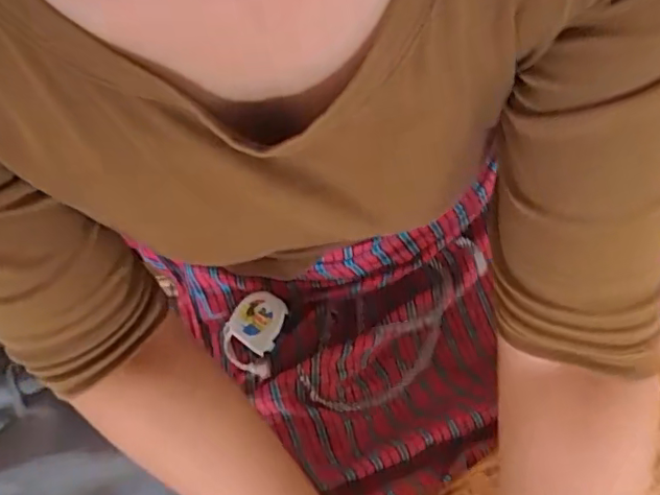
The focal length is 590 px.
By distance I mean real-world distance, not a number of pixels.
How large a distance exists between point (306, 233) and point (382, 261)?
8.38 inches

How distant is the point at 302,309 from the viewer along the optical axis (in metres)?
0.537

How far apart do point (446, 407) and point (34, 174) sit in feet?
1.389

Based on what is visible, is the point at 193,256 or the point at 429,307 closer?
the point at 193,256

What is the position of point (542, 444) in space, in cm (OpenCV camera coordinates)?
(11.4, 10.6, 30.7)

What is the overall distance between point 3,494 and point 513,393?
0.768 meters

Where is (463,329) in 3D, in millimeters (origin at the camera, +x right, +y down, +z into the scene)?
(133, 82, 577)

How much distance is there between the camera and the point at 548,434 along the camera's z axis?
11.98 inches

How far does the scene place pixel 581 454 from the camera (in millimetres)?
290

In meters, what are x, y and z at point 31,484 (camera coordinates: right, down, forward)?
(-0.400, 0.319, 0.820)

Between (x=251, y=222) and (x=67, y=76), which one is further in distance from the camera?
(x=251, y=222)

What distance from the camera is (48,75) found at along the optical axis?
22.3 centimetres

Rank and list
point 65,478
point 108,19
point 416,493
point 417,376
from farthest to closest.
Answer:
point 65,478 > point 417,376 > point 416,493 > point 108,19

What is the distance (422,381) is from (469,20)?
0.420 m

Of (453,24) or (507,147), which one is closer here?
(453,24)

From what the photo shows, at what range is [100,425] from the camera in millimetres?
363

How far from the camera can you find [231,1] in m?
0.210

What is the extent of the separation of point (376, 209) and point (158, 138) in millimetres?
113

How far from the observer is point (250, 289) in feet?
1.801

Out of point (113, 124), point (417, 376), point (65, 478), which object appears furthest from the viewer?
point (65, 478)

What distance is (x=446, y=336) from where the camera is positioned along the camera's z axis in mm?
582

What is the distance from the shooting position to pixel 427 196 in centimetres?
30.2

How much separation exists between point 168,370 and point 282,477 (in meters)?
0.105
